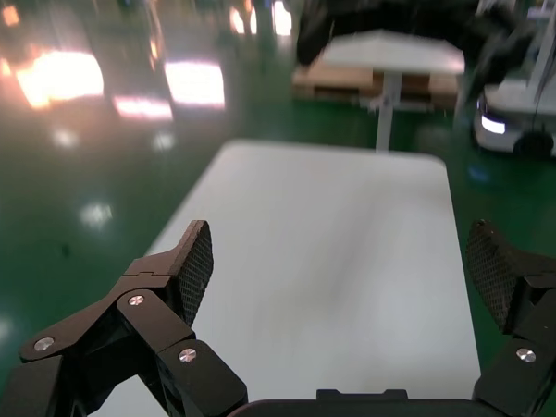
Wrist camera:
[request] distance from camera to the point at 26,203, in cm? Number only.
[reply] 195.0
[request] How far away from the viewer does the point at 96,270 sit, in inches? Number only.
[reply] 65.3
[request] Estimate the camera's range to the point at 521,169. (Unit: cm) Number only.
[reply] 197.1
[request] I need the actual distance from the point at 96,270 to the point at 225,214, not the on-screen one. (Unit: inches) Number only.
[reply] 42.4
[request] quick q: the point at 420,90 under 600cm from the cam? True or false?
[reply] True
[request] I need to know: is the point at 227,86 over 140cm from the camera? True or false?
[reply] True
